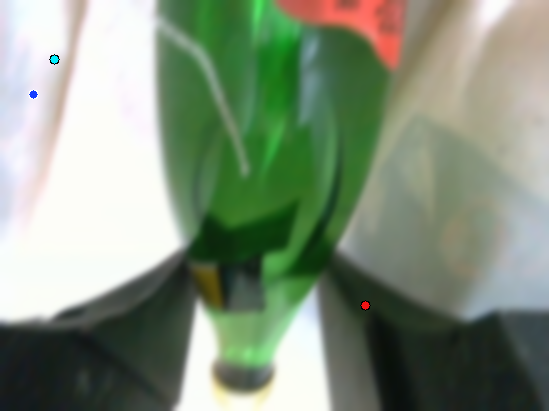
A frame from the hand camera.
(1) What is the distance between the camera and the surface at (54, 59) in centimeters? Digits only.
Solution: 14.7
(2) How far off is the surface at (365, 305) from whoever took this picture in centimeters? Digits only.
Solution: 7.9
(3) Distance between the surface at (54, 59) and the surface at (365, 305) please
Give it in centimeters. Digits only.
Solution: 16.4
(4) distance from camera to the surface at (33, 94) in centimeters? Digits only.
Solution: 15.7
